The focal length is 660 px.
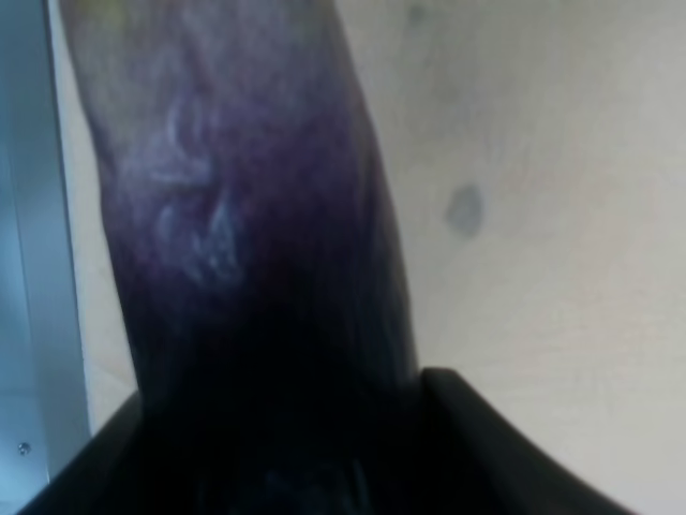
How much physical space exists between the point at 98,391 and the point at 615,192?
270 mm

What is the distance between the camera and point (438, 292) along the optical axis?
323 millimetres

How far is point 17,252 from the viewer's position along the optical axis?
0.481 meters

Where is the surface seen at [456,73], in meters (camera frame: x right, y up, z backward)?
(0.050, 0.093, -0.310)

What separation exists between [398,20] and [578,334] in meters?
0.174

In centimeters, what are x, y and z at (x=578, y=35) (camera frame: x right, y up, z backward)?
(10.6, 10.9, -30.9)

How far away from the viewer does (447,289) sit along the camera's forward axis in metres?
0.323

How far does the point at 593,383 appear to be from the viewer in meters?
0.332

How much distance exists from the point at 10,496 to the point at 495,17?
47.7 centimetres

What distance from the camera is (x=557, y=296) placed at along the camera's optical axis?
0.325 meters

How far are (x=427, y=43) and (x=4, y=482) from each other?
1.451ft

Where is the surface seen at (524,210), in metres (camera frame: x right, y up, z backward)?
(0.085, 0.029, -0.319)

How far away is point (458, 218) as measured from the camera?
1.046ft

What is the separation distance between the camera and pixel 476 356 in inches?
12.93

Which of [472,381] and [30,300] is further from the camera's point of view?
[30,300]

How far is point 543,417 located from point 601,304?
64 mm

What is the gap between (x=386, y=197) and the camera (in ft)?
1.026

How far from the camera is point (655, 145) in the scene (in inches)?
12.48

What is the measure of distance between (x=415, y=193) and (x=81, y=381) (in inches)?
7.38

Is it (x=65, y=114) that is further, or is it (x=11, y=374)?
(x=11, y=374)

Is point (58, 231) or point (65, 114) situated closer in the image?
point (65, 114)
